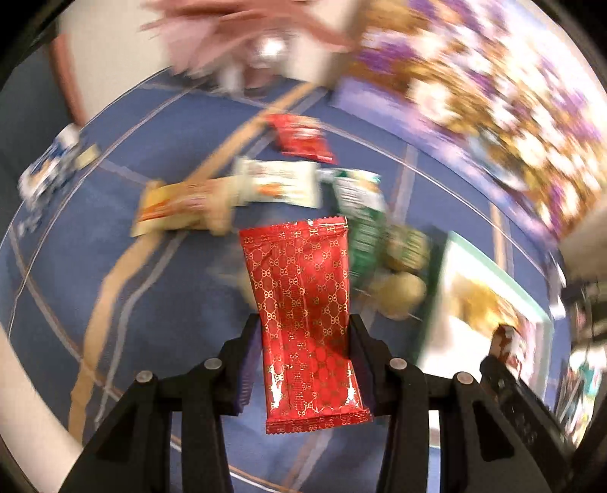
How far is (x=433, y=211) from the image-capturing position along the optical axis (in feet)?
0.939

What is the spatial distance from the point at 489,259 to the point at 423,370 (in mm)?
170

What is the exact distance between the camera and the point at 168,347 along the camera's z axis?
172 mm

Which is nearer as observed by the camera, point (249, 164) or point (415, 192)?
point (249, 164)

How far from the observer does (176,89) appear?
33.5 centimetres

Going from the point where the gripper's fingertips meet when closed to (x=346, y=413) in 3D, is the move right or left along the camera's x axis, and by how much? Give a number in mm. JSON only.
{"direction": "right", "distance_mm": 23}

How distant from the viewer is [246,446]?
5.80 inches

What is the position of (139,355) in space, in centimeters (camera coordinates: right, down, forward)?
(-15.0, 8.7, 16.2)

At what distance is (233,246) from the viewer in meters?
0.221

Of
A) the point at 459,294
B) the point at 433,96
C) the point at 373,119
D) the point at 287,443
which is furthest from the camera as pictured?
the point at 373,119

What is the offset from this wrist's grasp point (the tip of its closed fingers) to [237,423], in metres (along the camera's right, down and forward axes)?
(-0.055, 0.103, 0.025)

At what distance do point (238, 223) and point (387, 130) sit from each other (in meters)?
0.310

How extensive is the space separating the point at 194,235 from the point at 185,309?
76mm

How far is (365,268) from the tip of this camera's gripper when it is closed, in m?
0.084

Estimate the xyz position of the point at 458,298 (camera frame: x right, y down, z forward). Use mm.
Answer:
(189, 46, 235)

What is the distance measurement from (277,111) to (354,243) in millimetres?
275

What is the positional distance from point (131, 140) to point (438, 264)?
1.542 feet

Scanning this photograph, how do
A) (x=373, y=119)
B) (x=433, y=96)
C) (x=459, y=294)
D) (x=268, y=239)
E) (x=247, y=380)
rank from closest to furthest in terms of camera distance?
(x=247, y=380)
(x=268, y=239)
(x=459, y=294)
(x=433, y=96)
(x=373, y=119)

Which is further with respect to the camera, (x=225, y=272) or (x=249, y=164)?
(x=249, y=164)

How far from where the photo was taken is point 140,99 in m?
0.315

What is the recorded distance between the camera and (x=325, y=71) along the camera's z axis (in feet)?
1.179

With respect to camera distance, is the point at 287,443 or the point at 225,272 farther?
the point at 225,272

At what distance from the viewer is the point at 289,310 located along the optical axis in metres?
0.111

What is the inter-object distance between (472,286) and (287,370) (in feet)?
0.878

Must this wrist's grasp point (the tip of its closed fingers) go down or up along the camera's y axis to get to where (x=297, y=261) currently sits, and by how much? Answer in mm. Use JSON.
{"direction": "up", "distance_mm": 34}

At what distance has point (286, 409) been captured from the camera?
0.102 m

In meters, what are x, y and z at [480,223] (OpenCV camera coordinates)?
(0.295, -0.061, 0.301)
